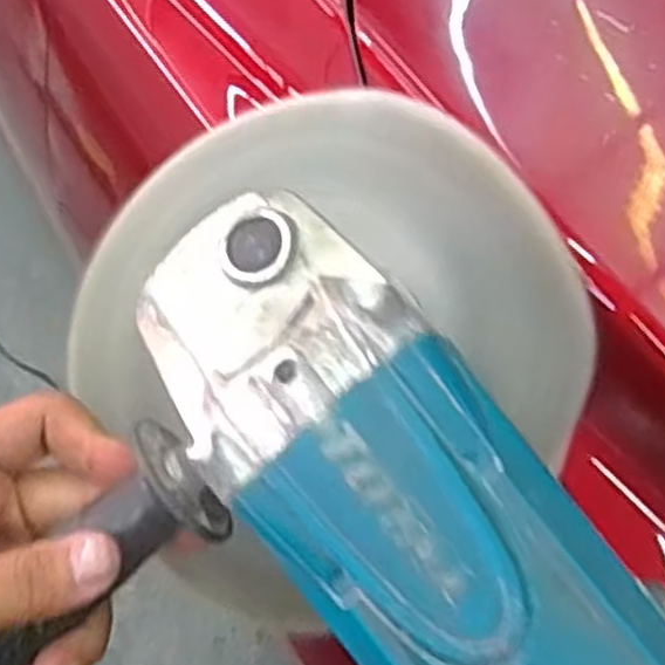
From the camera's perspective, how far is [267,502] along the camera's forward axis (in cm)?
26.7

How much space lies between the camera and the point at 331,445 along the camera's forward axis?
259 mm

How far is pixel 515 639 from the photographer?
0.791 ft

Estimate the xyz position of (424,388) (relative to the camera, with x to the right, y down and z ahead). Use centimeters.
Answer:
(2.7, 1.6, 26.3)

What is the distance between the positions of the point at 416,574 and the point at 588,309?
6.54 inches

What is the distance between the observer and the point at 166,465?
307 millimetres

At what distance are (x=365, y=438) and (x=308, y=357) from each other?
0.029 metres

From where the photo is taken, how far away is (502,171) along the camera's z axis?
1.197ft

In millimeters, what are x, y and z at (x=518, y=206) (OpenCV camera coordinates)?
(77, -53, 365)

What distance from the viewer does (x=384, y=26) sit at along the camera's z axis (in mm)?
417

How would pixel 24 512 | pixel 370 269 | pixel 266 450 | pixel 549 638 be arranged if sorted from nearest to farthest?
1. pixel 549 638
2. pixel 266 450
3. pixel 370 269
4. pixel 24 512

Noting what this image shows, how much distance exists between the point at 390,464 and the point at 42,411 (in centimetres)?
13.6

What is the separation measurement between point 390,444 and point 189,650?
1.151m

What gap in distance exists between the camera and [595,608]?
9.62 inches

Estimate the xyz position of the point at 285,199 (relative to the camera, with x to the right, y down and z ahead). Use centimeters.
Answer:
(-1.7, -4.8, 31.5)

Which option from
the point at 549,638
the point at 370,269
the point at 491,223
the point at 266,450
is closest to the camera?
the point at 549,638

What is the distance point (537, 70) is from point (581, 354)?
0.446ft

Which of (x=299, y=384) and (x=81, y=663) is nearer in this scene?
(x=299, y=384)

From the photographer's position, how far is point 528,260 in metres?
0.367

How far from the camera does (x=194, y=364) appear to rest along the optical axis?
0.300 m

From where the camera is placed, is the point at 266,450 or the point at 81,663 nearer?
the point at 266,450

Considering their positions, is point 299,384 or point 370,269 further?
point 370,269

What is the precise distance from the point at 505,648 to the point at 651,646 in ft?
0.126
